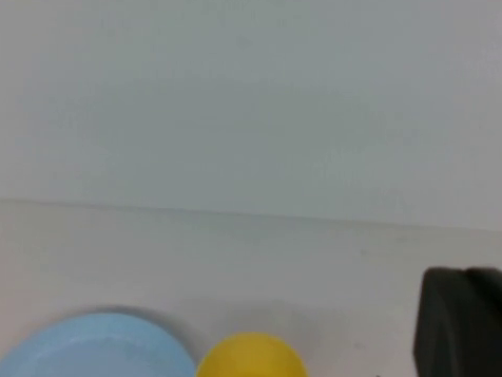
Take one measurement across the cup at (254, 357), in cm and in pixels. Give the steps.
Physical size ≈ 6.6 cm
Opposite edges: (205, 357), (298, 357)
Apparent size = 298 - 205 = 93 px
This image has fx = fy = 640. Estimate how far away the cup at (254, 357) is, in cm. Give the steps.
Distance = focal length · physical size / apparent size = 640 · 6.6 / 93 = 45.4 cm
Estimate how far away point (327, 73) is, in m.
0.505
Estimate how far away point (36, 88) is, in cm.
56.2
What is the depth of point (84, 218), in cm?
62.6
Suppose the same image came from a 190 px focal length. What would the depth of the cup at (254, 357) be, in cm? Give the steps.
Distance = focal length · physical size / apparent size = 190 · 6.6 / 93 = 13.5 cm
